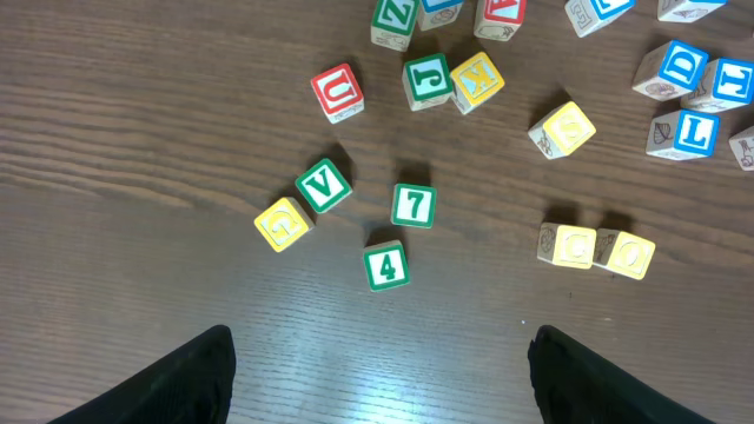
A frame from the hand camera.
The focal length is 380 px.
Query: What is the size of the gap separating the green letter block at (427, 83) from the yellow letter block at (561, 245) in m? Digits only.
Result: 0.122
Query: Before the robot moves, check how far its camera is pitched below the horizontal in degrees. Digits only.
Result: 88
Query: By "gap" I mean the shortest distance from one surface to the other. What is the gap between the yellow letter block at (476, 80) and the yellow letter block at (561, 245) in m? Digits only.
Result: 0.104
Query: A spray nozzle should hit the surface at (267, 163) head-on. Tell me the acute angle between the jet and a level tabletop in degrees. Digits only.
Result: 90
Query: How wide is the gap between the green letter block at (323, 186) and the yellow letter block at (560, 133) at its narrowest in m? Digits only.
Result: 0.142
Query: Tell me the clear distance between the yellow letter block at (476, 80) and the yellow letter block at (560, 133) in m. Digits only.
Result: 0.038
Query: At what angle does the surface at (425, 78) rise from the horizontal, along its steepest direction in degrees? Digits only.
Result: 1
